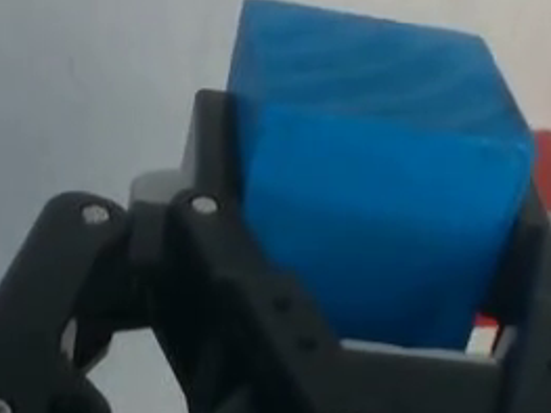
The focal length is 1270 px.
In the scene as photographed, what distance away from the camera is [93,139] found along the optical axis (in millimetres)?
436

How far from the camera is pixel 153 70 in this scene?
425 mm

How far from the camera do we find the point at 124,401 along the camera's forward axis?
491 mm

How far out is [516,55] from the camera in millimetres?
436

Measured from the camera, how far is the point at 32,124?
0.43 m

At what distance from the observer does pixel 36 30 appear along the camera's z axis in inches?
16.36

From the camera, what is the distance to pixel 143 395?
49.2 centimetres

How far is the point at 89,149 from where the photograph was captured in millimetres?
438

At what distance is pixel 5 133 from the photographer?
43.2 centimetres
